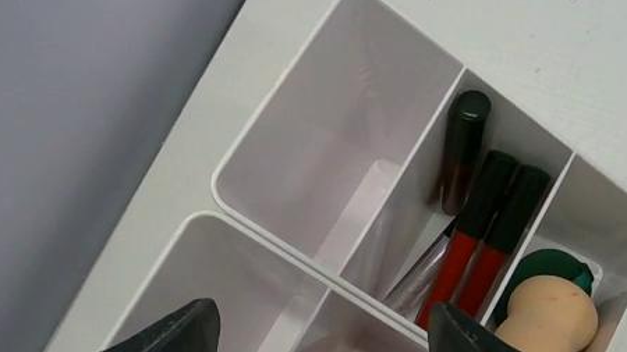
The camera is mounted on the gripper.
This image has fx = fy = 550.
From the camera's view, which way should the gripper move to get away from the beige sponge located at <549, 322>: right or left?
Left

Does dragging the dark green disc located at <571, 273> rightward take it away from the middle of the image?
Yes

